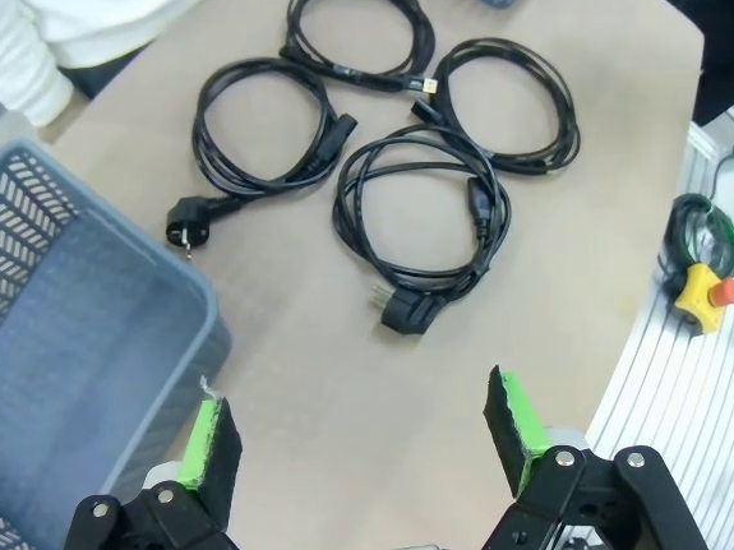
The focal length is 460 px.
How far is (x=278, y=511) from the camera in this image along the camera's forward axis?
33.7cm

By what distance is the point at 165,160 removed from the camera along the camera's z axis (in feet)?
1.324

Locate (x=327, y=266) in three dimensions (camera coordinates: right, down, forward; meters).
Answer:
(-0.034, -0.008, 0.395)

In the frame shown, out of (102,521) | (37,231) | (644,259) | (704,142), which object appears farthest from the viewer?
(704,142)

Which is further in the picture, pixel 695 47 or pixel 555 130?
pixel 695 47

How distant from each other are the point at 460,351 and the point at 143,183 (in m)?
0.327

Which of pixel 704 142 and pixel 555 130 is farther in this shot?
pixel 704 142

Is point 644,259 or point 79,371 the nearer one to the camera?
point 79,371

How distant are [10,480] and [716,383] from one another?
0.919m

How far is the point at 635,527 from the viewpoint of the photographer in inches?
3.01

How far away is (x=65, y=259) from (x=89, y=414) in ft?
0.467

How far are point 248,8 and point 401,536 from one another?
0.564 metres

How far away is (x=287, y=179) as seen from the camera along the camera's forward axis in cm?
39.3

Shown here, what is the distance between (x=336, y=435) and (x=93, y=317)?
234 mm

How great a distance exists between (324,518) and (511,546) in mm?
314

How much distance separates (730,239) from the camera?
1.975 feet

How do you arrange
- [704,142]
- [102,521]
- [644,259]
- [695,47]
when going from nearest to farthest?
[102,521] → [644,259] → [695,47] → [704,142]

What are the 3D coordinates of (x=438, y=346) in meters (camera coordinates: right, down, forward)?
(0.061, 0.061, 0.388)

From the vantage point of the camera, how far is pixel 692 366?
22.49 inches

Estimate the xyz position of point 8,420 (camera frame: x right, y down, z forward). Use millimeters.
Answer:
(-331, 132, 320)

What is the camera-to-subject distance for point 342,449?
35.6 cm

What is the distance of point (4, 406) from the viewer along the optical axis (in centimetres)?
32.2

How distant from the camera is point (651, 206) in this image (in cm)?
45.9
